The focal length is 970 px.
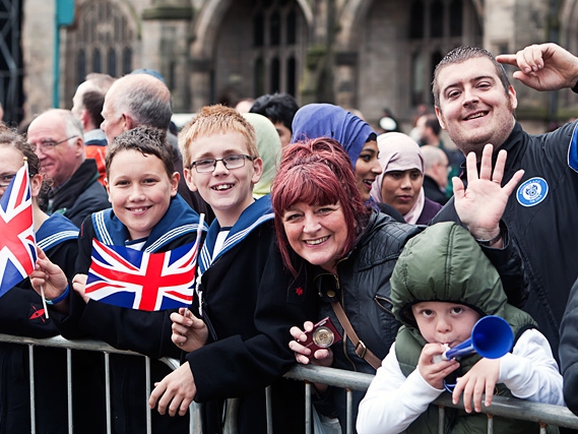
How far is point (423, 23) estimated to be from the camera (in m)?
21.0

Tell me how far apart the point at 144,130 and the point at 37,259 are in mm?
753

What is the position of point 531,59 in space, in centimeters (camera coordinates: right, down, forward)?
(88, -57, 352)

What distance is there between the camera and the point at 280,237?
366 centimetres

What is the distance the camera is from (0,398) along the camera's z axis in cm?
434

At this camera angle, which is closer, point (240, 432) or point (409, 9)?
point (240, 432)

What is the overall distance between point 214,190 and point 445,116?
96 centimetres

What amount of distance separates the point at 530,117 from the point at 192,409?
14.5 m

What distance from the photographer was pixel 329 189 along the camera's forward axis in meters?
3.50

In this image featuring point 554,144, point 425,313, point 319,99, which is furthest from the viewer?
point 319,99

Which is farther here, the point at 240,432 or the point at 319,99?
the point at 319,99

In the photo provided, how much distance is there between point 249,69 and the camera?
2397 cm

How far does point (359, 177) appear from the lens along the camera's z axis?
4.97 meters

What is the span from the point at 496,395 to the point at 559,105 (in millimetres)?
15416

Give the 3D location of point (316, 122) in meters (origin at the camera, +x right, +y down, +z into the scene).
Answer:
(0.13, -0.45, 4.61)

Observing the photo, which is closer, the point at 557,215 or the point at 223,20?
the point at 557,215

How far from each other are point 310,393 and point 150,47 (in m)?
19.7

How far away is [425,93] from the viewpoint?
2103 cm

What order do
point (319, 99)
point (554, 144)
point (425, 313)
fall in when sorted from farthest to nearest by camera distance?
point (319, 99) > point (554, 144) > point (425, 313)

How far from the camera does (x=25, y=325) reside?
13.7ft

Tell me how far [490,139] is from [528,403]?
1136 millimetres

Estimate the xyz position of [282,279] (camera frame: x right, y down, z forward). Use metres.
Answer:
(-0.02, 0.23, 3.64)

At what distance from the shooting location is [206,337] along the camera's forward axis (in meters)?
3.78
